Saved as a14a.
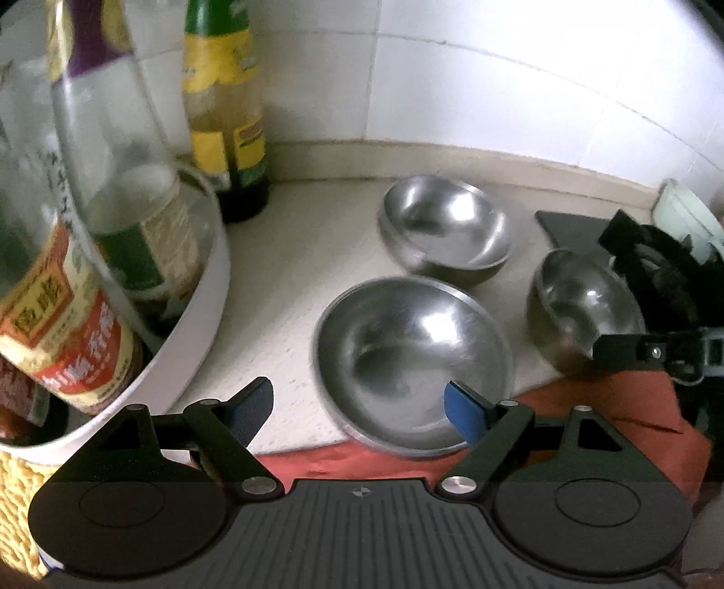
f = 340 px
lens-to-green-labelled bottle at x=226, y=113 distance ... 216 mm
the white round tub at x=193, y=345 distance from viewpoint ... 192 mm
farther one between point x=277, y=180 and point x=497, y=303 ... Point x=277, y=180
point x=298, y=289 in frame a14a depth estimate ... 266 mm
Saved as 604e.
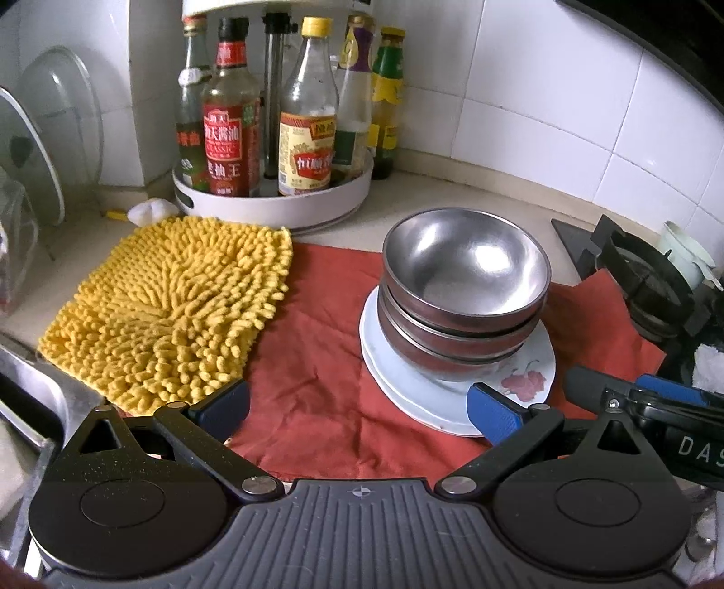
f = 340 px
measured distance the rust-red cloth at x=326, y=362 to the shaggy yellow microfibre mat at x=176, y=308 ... 149 mm
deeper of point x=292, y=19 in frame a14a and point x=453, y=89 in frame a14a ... Point x=453, y=89 in frame a14a
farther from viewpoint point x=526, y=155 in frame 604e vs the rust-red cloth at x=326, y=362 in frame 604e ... Point x=526, y=155 in frame 604e
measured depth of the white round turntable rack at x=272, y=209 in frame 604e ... 361 mm
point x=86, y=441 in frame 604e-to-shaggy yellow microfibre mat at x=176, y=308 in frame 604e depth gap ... 219 mm
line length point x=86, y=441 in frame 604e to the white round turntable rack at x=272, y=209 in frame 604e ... 332 mm
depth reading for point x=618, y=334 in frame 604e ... 309 mm
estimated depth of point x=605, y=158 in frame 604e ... 495 mm
